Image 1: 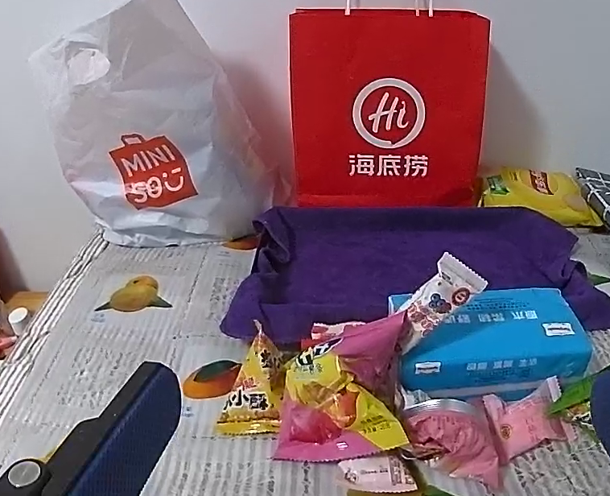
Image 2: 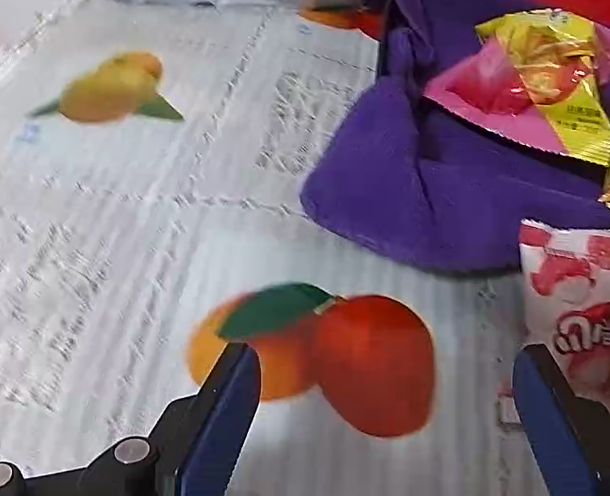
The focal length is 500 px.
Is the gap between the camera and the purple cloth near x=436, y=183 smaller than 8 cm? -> No.
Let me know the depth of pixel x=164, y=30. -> About 28.3 cm.
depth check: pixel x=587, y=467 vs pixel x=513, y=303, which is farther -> Pixel x=513, y=303.
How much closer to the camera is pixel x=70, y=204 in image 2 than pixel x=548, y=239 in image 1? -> 34.2 cm.
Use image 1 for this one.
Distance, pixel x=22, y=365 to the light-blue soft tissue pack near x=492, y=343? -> About 43.4 cm.
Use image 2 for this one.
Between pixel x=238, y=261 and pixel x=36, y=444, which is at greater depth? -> Pixel x=238, y=261.
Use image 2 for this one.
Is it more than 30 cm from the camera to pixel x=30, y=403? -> No.
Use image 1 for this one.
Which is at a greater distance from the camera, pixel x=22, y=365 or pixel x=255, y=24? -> Pixel x=255, y=24.
